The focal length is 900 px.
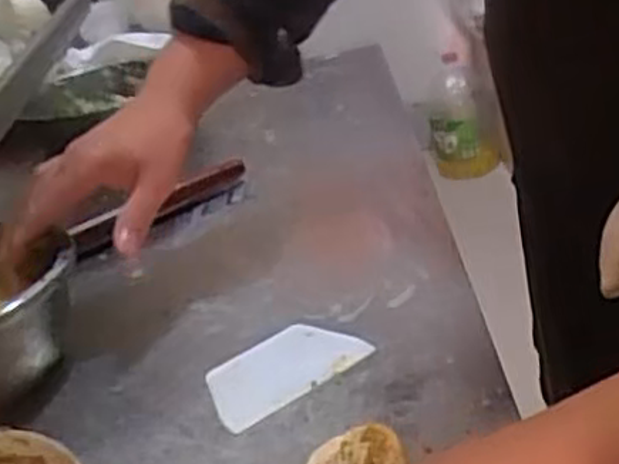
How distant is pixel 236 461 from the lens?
59.3 cm

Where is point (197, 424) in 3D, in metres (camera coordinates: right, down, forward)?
(-0.074, 0.130, 0.634)

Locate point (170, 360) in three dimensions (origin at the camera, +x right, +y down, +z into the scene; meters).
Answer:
(-0.104, 0.098, 0.716)

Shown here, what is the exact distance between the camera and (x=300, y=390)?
2.099 ft

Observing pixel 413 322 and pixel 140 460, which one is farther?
pixel 413 322

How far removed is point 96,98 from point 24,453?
2.852 feet

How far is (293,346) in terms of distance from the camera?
2.284 feet

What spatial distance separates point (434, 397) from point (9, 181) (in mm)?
676

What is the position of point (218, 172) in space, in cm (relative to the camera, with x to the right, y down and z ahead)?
(-9.4, -6.3, 97.8)

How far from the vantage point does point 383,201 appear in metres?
0.91

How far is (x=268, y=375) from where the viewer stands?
669 mm

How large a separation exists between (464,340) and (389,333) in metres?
0.06

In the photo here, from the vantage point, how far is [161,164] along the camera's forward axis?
69.5 centimetres

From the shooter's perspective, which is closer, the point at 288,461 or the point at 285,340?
the point at 288,461

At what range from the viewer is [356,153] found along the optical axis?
3.444 ft

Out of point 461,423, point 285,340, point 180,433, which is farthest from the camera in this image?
point 285,340

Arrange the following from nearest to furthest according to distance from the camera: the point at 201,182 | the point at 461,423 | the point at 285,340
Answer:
1. the point at 461,423
2. the point at 285,340
3. the point at 201,182

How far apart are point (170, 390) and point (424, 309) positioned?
0.650 feet

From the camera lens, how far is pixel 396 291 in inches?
28.70

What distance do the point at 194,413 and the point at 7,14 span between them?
0.47m

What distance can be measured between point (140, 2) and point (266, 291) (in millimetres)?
1265

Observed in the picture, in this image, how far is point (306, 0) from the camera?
79.2 centimetres

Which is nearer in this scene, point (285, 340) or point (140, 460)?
point (140, 460)
